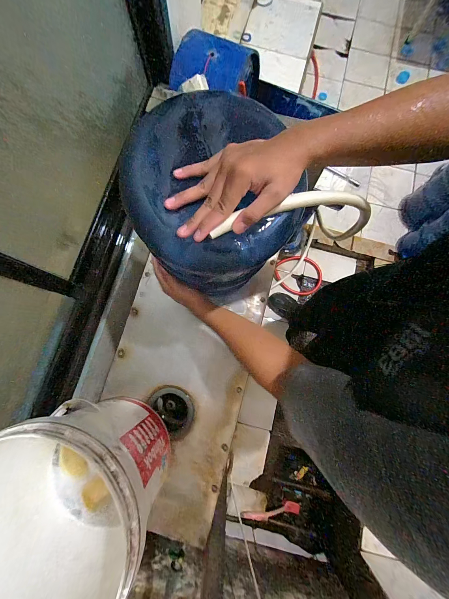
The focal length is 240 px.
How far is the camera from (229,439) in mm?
639

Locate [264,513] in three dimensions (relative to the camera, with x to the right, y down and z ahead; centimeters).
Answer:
(20.3, 108.7, 123.8)

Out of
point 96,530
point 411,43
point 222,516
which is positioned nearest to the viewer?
point 96,530

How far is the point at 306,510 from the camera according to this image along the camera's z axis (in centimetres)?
126.2

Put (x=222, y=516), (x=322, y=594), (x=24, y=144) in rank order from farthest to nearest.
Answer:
(x=222, y=516)
(x=322, y=594)
(x=24, y=144)

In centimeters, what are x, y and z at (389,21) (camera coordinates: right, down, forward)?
(116.1, -195.7, 171.8)

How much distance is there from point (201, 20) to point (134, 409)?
150.6 cm

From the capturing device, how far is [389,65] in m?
1.63

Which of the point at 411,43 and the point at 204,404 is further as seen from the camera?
the point at 411,43

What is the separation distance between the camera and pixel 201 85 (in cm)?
62.5

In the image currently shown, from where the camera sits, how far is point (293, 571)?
98.3 cm

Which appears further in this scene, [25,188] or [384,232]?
[384,232]

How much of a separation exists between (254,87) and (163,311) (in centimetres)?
72.2

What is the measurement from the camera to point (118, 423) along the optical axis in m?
0.48

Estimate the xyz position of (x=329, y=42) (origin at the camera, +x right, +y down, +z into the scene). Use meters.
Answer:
(0.804, -1.969, 1.868)

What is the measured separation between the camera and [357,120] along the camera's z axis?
0.927 ft

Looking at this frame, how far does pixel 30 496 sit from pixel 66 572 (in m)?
0.17

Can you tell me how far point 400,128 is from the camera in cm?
28.2

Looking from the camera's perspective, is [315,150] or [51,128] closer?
[315,150]

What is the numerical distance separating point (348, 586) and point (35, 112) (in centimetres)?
200.4

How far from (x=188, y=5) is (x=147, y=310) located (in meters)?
1.16

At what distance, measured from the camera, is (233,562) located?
960 millimetres

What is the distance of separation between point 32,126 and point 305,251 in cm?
128.0
